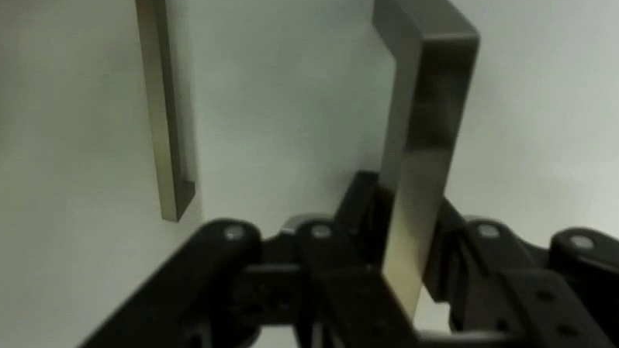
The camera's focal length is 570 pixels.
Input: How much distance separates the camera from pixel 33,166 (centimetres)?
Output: ~45 cm.
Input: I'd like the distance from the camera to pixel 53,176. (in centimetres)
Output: ~45 cm.
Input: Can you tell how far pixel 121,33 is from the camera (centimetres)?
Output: ~35 cm.
